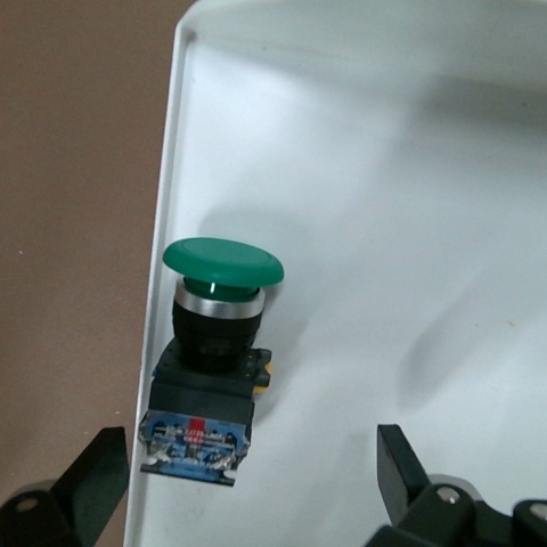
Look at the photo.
Relative to the gripper's current aim, how far over and up or down is the button seen at (211, 348)?
A. left by 17 millimeters, then down by 28 millimeters B. left by 17 millimeters, then up by 28 millimeters
-> B
Moving forward 10 millimeters along where it's aimed, does the hand stay short of the button seen at (211, 348)?
A. No B. Yes
-> B
